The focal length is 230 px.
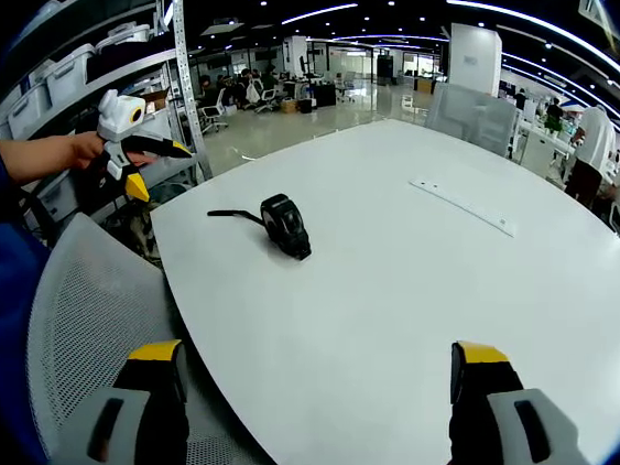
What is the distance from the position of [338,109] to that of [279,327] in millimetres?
5192

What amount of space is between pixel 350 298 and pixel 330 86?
5.666 m

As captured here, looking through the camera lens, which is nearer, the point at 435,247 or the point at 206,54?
the point at 435,247

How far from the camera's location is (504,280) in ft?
0.982

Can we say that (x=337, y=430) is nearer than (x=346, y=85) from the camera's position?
Yes

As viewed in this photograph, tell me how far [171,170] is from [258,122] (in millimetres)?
3883

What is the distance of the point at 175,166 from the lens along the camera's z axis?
0.963 m

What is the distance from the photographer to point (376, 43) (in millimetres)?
4831

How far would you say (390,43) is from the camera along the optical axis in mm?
4740

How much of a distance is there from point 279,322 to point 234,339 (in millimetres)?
67

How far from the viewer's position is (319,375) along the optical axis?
0.237 m

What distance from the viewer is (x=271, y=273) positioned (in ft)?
1.188

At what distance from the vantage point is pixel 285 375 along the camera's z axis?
0.239 m

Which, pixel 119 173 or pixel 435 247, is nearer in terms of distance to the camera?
pixel 119 173

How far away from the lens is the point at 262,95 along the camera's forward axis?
4.912m

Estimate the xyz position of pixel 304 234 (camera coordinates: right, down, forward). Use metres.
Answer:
(-0.009, 0.003, 0.373)

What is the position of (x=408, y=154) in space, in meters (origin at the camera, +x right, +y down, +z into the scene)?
(0.321, -0.256, 0.694)
